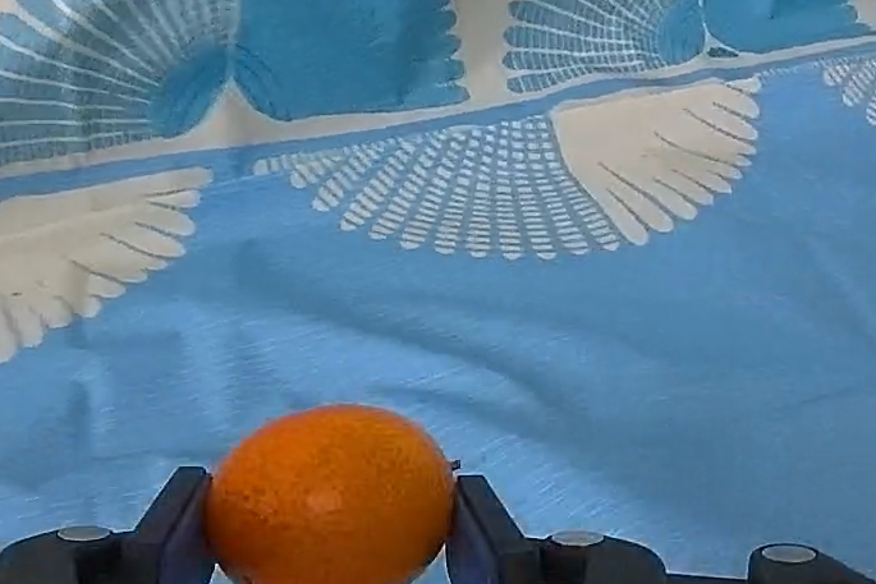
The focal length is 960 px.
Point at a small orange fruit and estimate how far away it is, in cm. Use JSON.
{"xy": [331, 506], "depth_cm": 11.5}
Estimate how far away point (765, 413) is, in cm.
31.8
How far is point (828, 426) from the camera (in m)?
0.307
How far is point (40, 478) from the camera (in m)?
0.337
